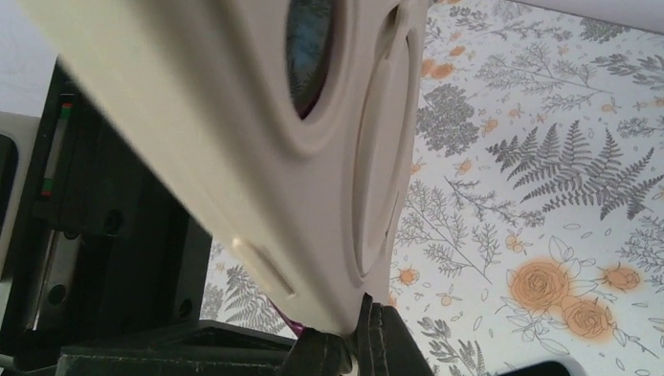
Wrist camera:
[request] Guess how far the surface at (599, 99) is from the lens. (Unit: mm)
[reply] 387 millimetres.
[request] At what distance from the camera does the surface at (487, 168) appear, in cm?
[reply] 41.6 centimetres.
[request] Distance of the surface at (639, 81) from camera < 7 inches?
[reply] Nope.
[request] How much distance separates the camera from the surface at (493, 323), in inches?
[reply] 12.8 inches.
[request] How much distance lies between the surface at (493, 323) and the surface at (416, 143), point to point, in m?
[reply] 0.241 metres.
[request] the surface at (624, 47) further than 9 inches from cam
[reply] Yep.
